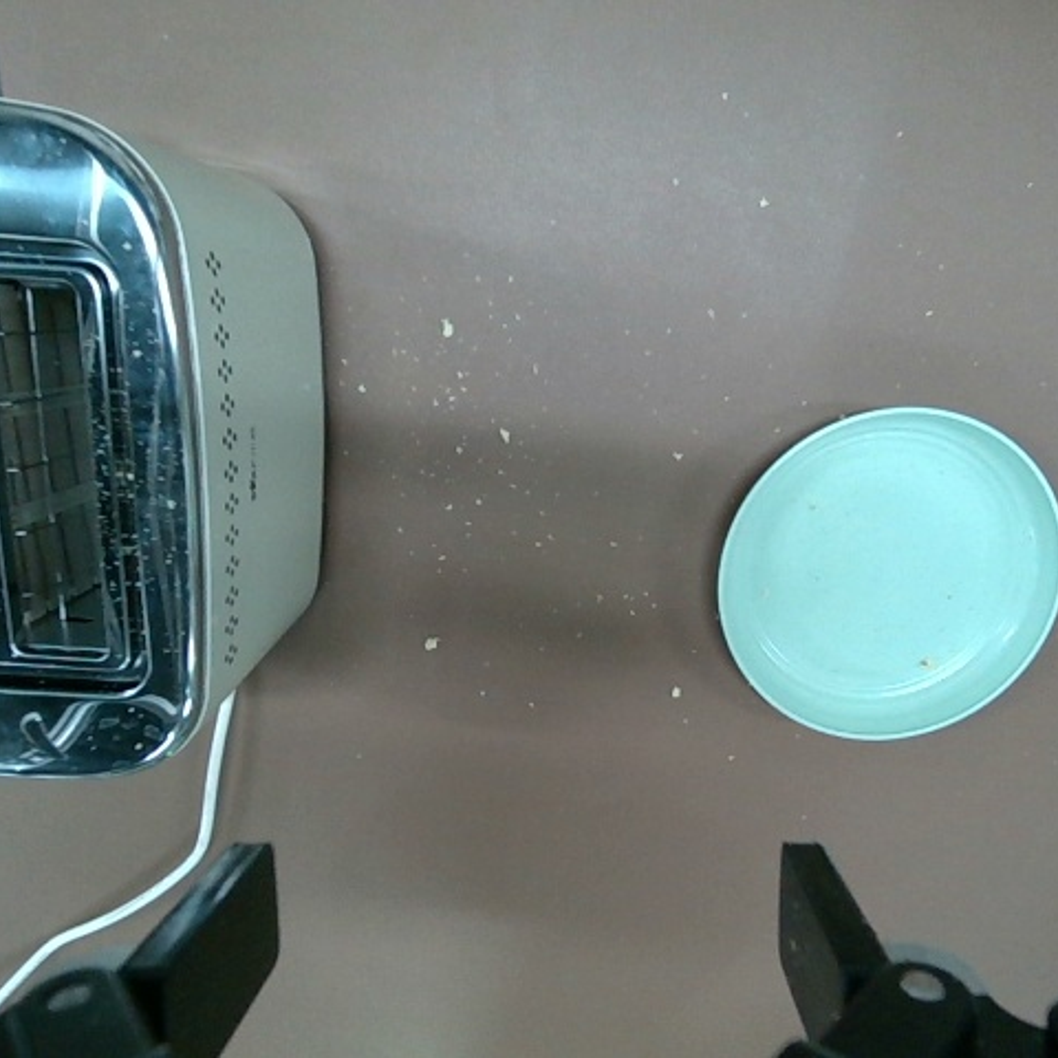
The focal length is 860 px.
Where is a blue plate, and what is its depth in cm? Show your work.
Position in the image: (893, 567)
Endpoints: (892, 411), (892, 737)
Apparent span = 737 - 411 = 326 px
Actual span ~ 19.8 cm
Distance from the camera = focal length * actual span / apparent span = 860 * 19.8 / 326 = 52.2 cm
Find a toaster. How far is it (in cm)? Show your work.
Position in the image: (115, 287)
Endpoints: (98, 124), (98, 772)
Apparent span = 772 - 124 = 648 px
Actual span ~ 23.8 cm
Distance from the camera = focal length * actual span / apparent span = 860 * 23.8 / 648 = 31.6 cm
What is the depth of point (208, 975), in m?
0.123
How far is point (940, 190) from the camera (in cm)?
45.1
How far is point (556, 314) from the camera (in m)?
0.466
